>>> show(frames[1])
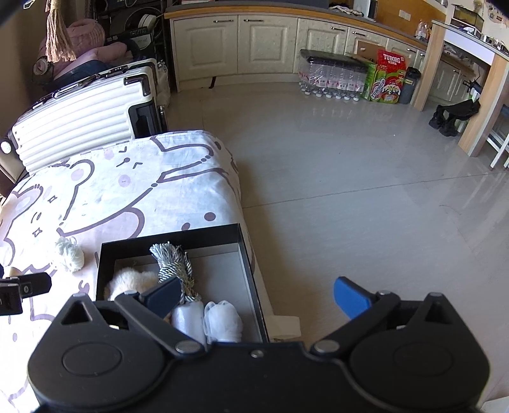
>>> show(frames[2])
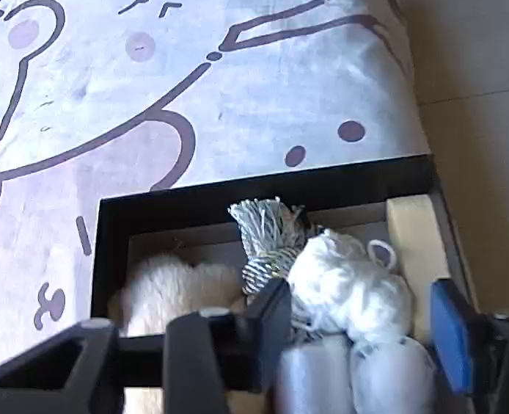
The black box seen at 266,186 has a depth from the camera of 31.1 cm.
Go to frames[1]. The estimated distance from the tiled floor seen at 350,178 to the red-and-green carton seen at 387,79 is 96.6 cm.
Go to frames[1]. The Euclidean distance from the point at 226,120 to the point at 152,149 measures 53.3 cm.
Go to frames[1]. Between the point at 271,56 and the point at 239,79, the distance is 23.7 cm.
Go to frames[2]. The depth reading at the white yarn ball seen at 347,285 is 26.8 cm.
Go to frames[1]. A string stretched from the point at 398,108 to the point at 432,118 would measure 25.4 cm.
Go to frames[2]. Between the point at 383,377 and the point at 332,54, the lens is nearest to the point at 383,377.
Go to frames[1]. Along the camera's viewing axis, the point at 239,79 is 123.6 cm out.
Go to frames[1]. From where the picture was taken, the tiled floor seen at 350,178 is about 74.4 cm away.
